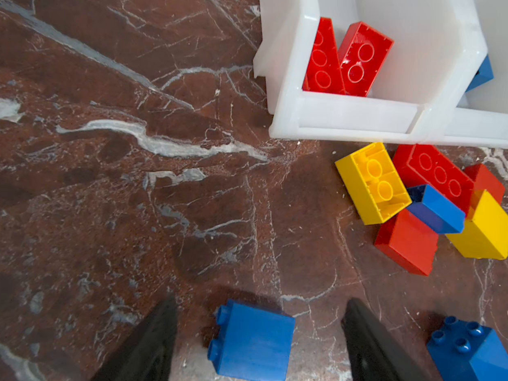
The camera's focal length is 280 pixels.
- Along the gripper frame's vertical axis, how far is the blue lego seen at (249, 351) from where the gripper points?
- Down 6.4 cm.
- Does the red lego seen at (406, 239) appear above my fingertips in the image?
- Yes.
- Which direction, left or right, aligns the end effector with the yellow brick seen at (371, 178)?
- Right.
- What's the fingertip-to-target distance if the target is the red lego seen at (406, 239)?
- 14.7 cm.
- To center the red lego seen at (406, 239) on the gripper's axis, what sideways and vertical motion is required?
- Right 10.7 cm, down 5.0 cm.
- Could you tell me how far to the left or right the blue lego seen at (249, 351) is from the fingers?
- Left 0.5 cm.
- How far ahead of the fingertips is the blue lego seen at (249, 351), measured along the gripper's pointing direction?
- 2.6 cm.
